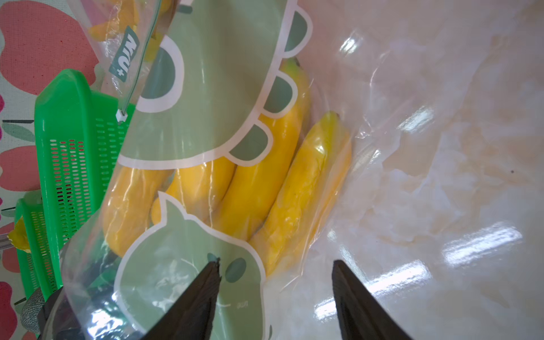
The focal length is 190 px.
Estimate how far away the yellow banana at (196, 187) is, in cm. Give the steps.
Physical size: about 3.2 cm
Endpoints: (185, 207), (212, 161)
Size in the image = sqrt((212 - 185)^2 + (207 - 161)^2) = 53 px
Depth = focal length * physical size / size in the image = 190 * 3.2 / 53 = 11.5 cm
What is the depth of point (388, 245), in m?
0.16
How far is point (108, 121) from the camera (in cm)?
25.7
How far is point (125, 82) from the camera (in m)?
0.24
